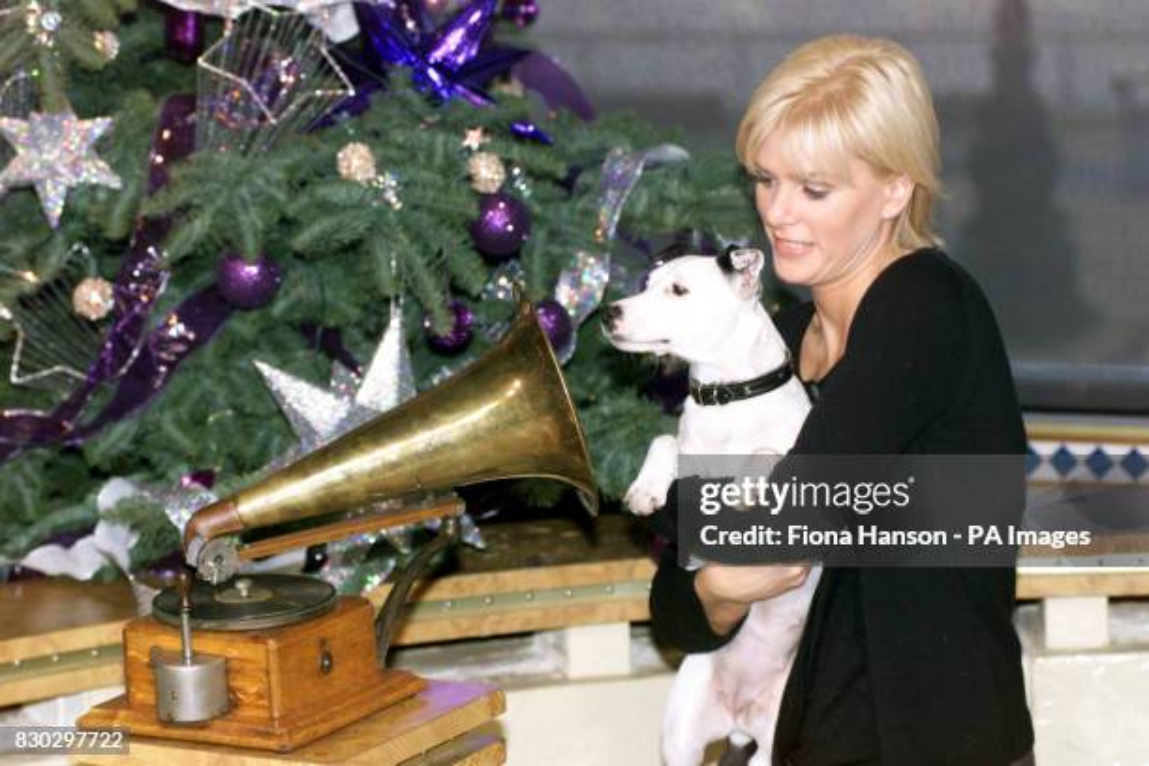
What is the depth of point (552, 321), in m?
2.81
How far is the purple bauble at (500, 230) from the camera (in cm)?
276.2
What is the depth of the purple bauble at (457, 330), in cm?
284.4
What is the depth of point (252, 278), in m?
2.68
